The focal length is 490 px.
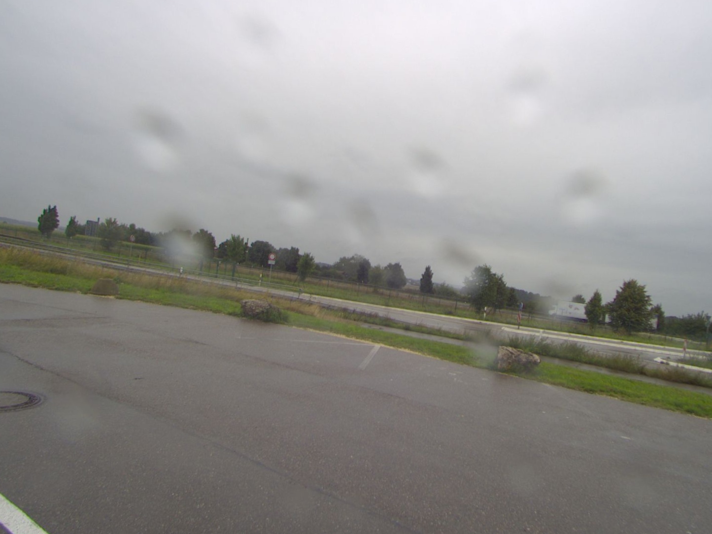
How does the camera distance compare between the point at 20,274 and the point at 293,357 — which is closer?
the point at 293,357

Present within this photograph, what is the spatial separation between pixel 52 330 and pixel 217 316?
4624 millimetres

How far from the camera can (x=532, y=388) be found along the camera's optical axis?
8.07 m

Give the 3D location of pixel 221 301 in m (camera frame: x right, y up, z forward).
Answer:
(-4.22, -1.06, 15.54)

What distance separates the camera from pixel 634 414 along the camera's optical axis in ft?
23.1

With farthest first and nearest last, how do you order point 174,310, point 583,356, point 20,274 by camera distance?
1. point 583,356
2. point 20,274
3. point 174,310

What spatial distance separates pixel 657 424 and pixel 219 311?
10629mm

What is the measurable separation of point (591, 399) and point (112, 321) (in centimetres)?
908

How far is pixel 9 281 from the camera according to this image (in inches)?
536

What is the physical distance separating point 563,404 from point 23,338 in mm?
8127

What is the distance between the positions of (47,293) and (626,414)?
1338 centimetres

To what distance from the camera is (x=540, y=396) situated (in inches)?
298

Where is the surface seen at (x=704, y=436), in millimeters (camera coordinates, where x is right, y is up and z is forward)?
(4704, -2200, 6279)

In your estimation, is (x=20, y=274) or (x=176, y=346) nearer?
(x=176, y=346)

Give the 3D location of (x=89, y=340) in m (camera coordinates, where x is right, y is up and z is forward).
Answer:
(-4.16, -1.12, 7.78)

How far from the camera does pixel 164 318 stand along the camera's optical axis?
11.0 meters

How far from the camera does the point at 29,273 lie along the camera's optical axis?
1532cm

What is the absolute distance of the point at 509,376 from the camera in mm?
9366

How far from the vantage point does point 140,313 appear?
11.5 meters

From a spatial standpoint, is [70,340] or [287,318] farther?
[287,318]

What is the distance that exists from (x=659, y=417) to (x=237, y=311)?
395 inches

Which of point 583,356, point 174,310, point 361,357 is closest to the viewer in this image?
point 361,357

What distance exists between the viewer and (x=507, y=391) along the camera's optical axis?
302 inches
